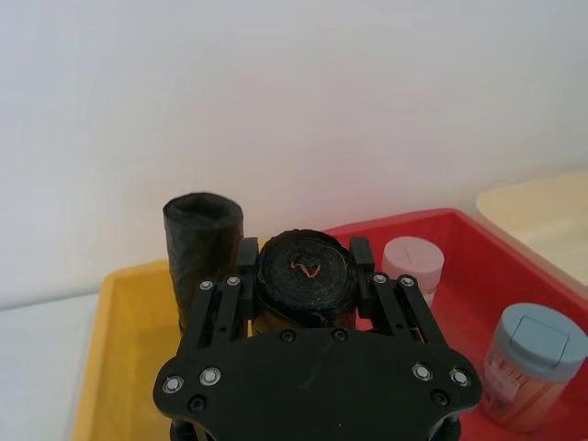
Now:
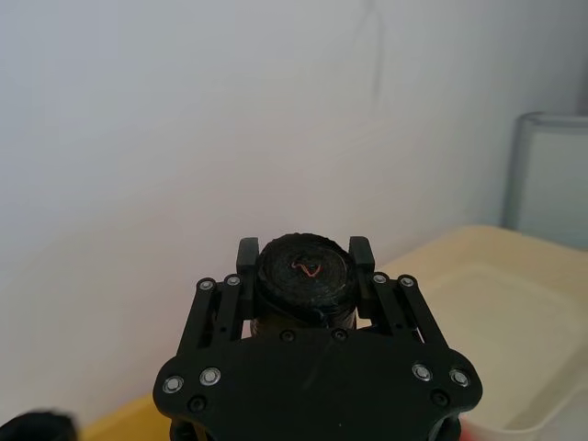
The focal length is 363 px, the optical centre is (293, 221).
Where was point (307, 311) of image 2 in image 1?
moved
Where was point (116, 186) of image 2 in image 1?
[300, 21]
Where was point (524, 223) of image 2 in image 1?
out of view
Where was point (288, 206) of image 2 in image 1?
[458, 91]
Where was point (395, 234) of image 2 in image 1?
[563, 159]
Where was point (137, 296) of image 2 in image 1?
[295, 148]
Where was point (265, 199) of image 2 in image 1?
[436, 76]
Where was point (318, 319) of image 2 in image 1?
moved
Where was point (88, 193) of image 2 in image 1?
[274, 22]
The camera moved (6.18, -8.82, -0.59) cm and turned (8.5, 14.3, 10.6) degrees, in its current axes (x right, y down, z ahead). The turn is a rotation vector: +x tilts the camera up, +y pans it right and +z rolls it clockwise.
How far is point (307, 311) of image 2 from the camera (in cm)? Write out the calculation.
Same point in image 1: it moved, so can't triangulate
Estimated depth ≈ 15.3 cm
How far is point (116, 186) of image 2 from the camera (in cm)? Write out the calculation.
Same point in image 1: (300, 21)
Lens distortion: small
Corrected for the turn = (300, 21) rotated by (-8.5, -14.3, -10.6) degrees = (179, 91)
Disparity in y = 91 − 186 = -95 px
Pixels from centre = 91 − 221 = -130 px
Depth = (focal length × move down − pixels from centre × move ahead) ÷ disparity = (363 × (-8.82) − (-130) × (-0.59)) ÷ (-95) = (-3201.66 − 76.7) ÷ (-95) = -3278.36 ÷ (-95) = 34.5 cm
